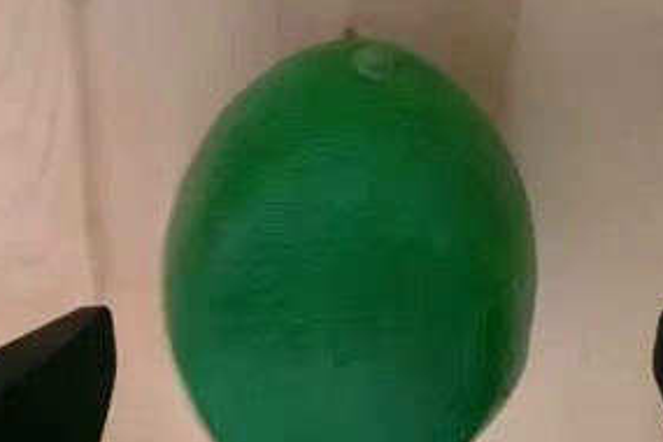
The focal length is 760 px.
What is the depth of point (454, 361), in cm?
11.3
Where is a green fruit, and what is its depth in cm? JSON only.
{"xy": [350, 236], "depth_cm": 10.9}
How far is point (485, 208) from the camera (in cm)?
11.3
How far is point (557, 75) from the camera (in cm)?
14.6
